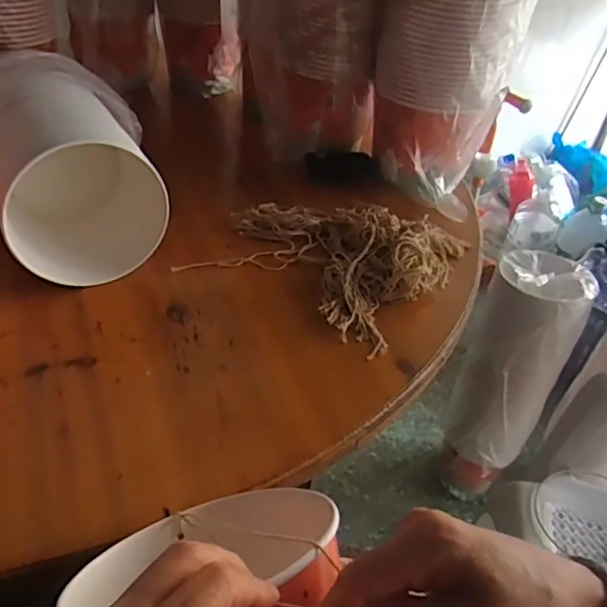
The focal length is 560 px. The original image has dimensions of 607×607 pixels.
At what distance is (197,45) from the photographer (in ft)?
3.49

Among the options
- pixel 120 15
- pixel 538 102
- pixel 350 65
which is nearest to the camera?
pixel 350 65

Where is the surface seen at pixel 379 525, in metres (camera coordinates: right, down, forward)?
(0.176, 0.511, 1.278)

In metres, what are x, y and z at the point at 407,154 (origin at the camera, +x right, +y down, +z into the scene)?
(0.149, -0.213, 0.805)

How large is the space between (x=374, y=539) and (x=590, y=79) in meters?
2.05

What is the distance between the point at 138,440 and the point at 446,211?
0.54 m

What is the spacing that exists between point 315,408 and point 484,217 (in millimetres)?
1919

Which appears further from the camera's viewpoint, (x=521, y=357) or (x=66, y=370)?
(x=521, y=357)

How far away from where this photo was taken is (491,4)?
0.66 m

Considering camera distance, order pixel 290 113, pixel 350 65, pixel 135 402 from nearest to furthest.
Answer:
1. pixel 135 402
2. pixel 350 65
3. pixel 290 113

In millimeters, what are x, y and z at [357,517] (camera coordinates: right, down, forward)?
(125, 502, 1301)

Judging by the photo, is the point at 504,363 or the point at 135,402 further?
the point at 504,363

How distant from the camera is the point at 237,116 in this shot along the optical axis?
1108 millimetres

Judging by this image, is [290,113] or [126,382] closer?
[126,382]

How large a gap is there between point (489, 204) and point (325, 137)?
1640 mm

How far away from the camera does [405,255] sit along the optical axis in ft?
2.11

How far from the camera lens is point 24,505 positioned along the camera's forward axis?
0.41 metres

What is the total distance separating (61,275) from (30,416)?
17.7cm

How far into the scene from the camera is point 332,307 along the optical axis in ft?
1.99

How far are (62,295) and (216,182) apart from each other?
61.7 centimetres

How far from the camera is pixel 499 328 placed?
106.6 centimetres

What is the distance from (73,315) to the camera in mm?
581

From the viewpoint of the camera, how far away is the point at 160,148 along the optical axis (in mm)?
1153
